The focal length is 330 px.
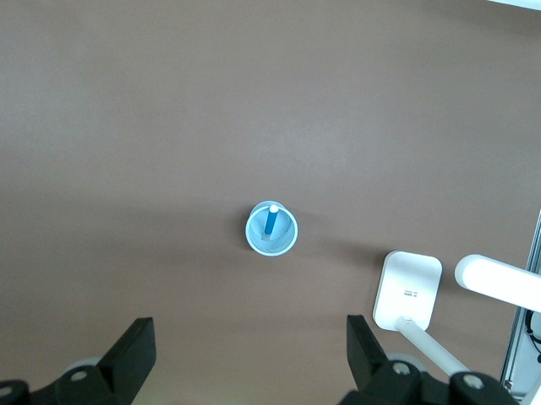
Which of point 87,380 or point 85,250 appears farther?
point 85,250

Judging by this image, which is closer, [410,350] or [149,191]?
[149,191]

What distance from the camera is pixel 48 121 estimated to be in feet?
2.044

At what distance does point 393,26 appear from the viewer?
627 millimetres

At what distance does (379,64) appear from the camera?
63.4cm

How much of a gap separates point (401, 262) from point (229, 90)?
483 mm

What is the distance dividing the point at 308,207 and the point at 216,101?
275mm

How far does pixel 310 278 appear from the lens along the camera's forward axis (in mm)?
674

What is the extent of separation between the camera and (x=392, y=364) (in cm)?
10.8

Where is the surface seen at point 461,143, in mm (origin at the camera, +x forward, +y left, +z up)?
(656, -381, 122)

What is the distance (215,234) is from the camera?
25.90 inches

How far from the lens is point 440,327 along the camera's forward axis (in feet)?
2.282

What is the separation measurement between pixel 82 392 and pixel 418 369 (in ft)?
0.340

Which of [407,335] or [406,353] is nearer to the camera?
[407,335]

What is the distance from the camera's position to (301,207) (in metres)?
0.658

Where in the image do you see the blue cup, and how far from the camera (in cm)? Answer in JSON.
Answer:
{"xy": [286, 243], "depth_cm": 58.2}

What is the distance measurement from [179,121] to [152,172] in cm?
11.2

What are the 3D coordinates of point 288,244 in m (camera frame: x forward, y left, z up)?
(0.569, -0.028, -0.070)
